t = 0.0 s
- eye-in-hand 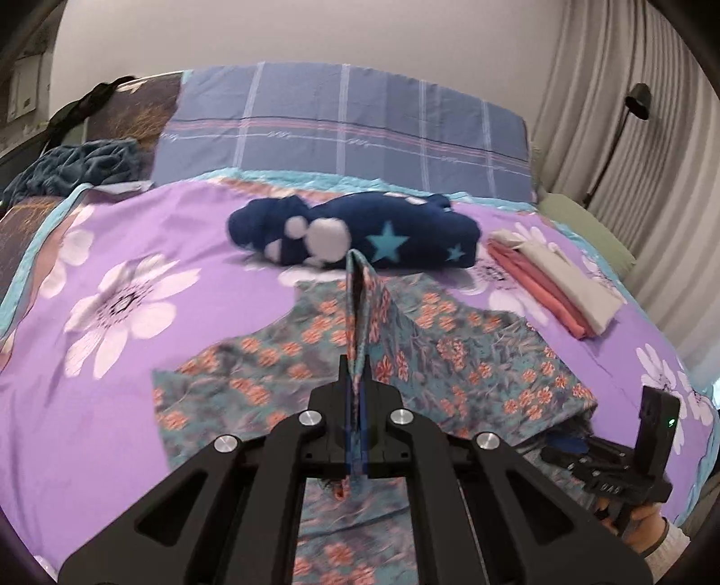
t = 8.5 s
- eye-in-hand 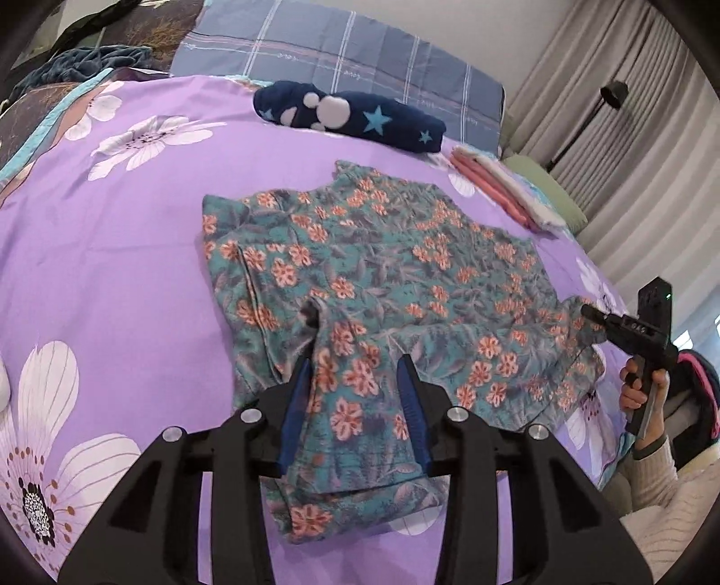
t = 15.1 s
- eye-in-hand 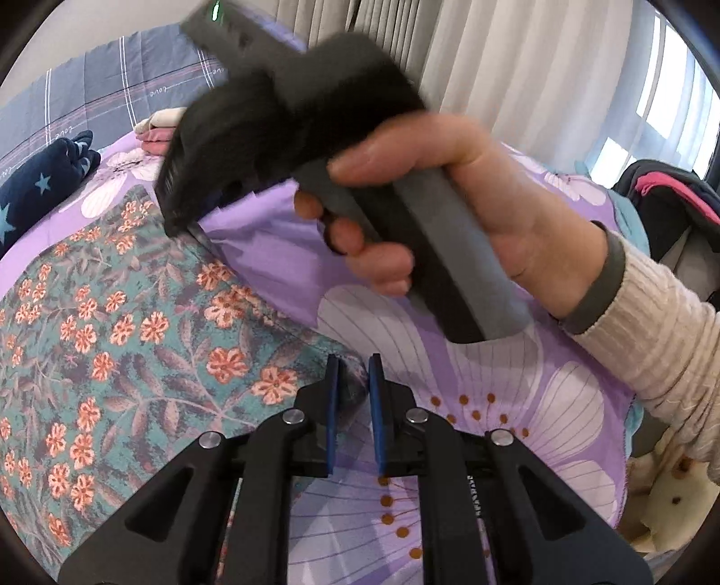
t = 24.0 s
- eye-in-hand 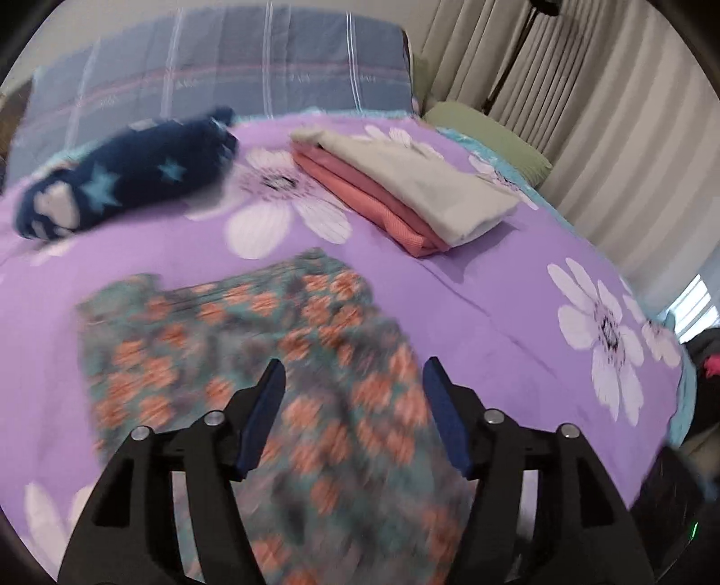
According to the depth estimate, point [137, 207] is 22.2 cm from the camera.
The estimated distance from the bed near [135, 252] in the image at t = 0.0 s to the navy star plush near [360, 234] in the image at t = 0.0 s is 39.4 cm.
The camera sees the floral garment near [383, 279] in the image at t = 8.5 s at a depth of 23.4 cm.
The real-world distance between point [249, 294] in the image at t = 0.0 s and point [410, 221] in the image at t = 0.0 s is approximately 22.6 cm.
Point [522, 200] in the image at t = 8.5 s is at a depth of 48.3 cm.
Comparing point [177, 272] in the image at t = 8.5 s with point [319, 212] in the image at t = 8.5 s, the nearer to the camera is point [177, 272] in the image at t = 8.5 s.
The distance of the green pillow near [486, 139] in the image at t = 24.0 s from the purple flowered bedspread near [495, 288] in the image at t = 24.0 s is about 78.9 cm.
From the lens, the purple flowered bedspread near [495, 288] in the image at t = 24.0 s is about 25.9 cm away.
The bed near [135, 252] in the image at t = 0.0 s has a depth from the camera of 36.9 cm.
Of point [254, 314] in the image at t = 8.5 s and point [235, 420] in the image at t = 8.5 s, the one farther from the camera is point [254, 314] in the image at t = 8.5 s.
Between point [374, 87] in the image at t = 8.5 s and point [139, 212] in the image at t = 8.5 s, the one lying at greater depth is point [374, 87] in the image at t = 8.5 s.
